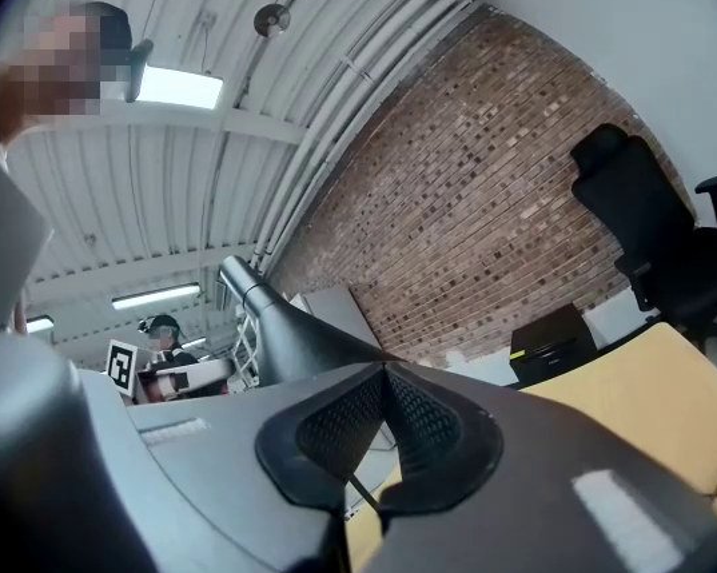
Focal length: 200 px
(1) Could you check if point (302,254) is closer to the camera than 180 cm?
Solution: nope
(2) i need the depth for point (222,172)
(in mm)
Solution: 1654 mm
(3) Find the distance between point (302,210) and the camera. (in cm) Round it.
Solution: 226 cm
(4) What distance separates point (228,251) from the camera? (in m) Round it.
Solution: 2.71 m
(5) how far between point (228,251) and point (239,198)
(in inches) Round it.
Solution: 38 in
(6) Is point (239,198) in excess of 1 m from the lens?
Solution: yep
